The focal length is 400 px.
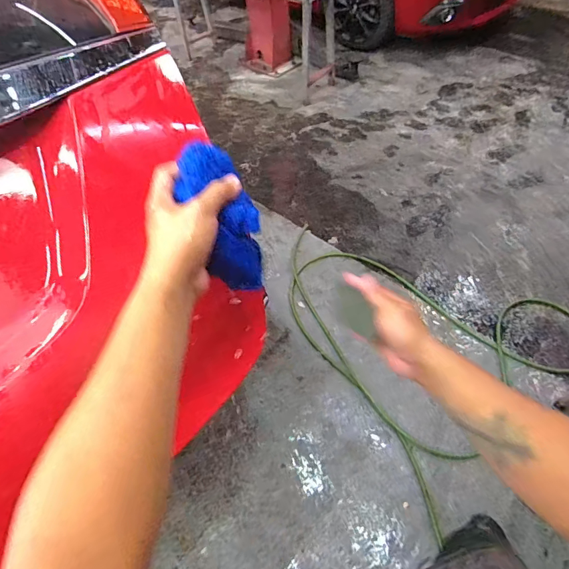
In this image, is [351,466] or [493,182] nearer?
[351,466]

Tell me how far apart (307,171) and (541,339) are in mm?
1599

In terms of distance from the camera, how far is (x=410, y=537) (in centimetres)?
128.4

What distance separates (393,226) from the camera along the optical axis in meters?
2.094

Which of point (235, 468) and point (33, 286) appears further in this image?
point (235, 468)

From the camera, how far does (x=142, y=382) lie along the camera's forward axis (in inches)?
12.67

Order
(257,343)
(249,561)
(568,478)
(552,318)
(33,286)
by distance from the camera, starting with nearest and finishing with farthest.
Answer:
(568,478) → (33,286) → (257,343) → (249,561) → (552,318)

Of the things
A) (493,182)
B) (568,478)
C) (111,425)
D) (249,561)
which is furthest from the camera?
(493,182)

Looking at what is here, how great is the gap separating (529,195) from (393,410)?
1.532 meters

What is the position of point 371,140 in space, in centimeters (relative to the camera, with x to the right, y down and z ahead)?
(57.1, -94.8, 258.2)

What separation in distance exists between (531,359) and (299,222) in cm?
125.3

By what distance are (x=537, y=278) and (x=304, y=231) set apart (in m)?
1.139

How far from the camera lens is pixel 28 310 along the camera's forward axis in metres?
0.470

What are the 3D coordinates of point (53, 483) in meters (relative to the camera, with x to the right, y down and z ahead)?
(-0.149, 0.128, 0.276)

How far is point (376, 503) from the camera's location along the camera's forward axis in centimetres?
135.4

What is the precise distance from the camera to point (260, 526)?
137.3cm

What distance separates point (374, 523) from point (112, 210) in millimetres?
1287

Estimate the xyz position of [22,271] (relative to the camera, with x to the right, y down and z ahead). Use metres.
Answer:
(-0.301, -0.016, 0.476)

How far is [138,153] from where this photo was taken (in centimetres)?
53.0

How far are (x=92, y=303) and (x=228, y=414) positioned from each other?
1.132 metres

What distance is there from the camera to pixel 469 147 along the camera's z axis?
2.468m

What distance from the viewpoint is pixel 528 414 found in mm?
418
